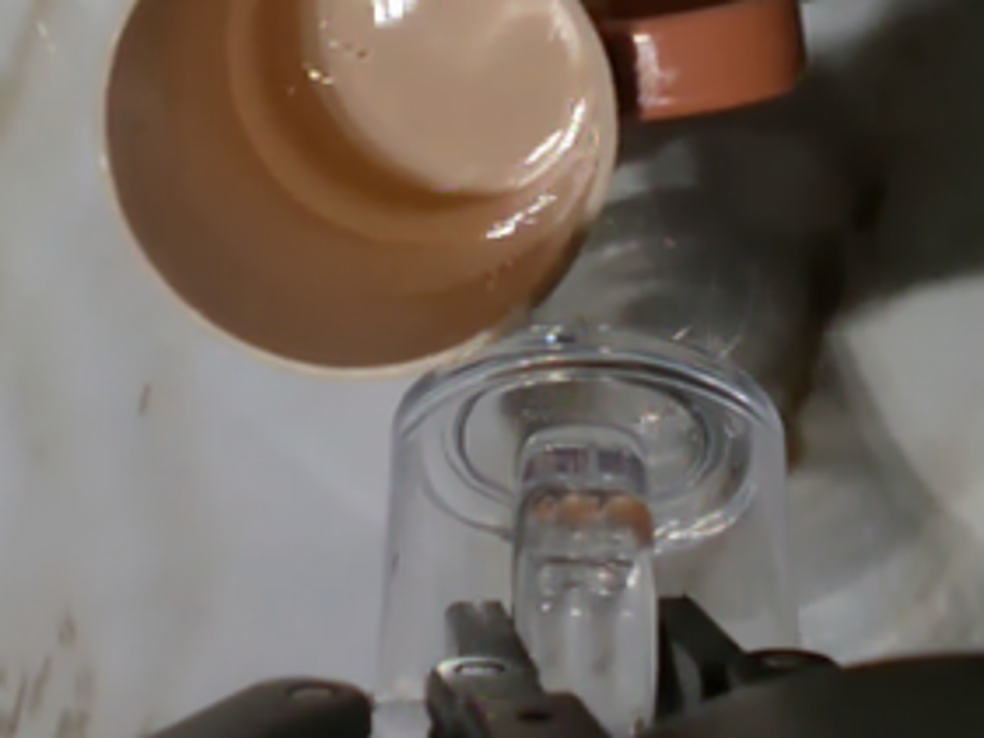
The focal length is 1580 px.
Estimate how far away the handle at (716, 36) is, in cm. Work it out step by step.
Physical span ≈ 3.2 cm
Edges: (612, 58), (801, 20)
Span in pixels = sqrt((801 - 612)^2 + (58 - 20)^2) = 193 px
Depth = focal length * physical span / span in pixels = 1580 * 3.2 / 193 = 26.2 cm
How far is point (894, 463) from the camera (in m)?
0.352
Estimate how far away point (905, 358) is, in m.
0.345
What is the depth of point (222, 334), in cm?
26.0
